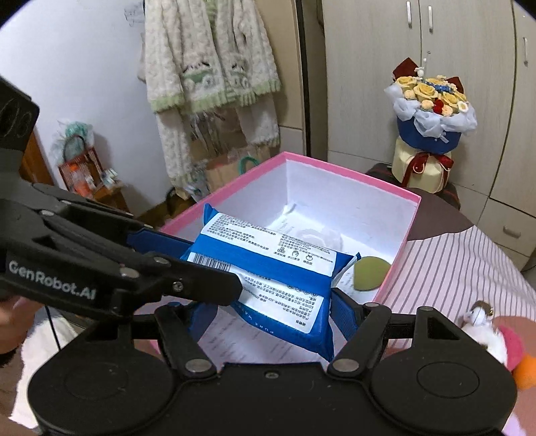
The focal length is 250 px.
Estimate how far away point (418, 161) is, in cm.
60.2
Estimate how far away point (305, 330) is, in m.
0.120
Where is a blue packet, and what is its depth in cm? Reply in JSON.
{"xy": [285, 274], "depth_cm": 13.7}
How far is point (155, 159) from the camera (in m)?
1.386
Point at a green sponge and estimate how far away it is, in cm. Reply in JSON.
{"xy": [371, 270], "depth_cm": 28.0}
